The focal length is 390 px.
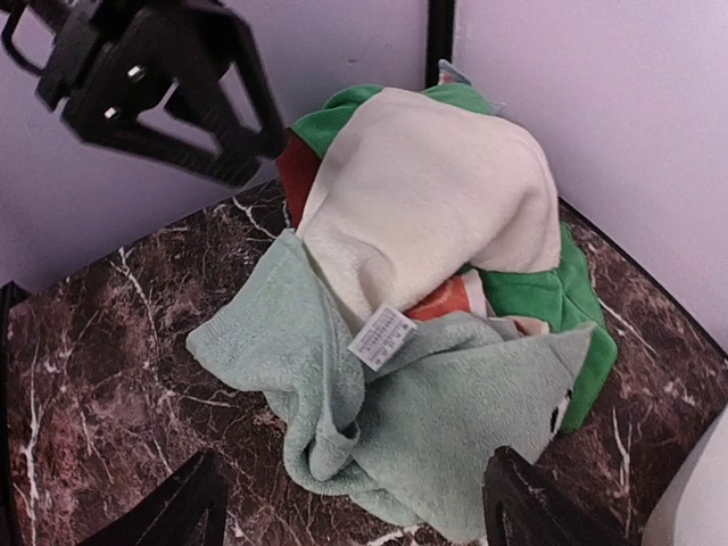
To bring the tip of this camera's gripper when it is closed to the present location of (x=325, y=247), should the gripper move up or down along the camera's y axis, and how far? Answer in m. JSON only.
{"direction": "up", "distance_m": 0.068}

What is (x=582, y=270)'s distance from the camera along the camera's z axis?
368 mm

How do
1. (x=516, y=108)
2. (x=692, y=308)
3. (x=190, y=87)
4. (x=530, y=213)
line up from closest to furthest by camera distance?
(x=190, y=87)
(x=530, y=213)
(x=692, y=308)
(x=516, y=108)

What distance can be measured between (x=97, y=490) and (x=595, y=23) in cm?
67.5

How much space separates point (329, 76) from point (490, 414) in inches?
18.86

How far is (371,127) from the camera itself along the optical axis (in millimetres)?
294

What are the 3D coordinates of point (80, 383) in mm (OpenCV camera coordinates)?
(-275, 111, 315)

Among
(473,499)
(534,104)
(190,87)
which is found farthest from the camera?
(534,104)

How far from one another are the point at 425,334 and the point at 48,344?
1.348ft

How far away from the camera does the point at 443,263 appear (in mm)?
239

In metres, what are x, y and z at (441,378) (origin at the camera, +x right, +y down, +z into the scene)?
(0.050, 0.059, 0.213)

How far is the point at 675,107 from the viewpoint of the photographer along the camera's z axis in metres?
0.278

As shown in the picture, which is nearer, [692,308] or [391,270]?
[391,270]

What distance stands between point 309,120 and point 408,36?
28.5 cm

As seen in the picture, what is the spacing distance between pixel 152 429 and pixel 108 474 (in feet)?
0.202

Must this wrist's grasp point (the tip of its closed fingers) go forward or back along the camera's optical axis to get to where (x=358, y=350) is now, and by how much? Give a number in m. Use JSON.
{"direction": "forward", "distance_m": 0.104}

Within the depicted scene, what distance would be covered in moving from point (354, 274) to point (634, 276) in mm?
352

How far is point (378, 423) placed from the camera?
219 mm

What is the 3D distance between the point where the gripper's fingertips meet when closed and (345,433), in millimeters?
105

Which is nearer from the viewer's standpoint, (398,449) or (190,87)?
(190,87)

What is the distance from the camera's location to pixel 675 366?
29.5 centimetres

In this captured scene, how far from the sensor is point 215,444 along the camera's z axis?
0.284m

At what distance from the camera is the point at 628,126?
341mm

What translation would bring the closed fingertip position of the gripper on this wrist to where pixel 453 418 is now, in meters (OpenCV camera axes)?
(0.057, 0.031, 0.115)

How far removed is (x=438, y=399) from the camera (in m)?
0.212

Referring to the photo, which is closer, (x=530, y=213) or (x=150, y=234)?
(x=530, y=213)

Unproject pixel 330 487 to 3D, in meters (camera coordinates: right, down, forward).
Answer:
(-0.015, 0.135, 0.221)
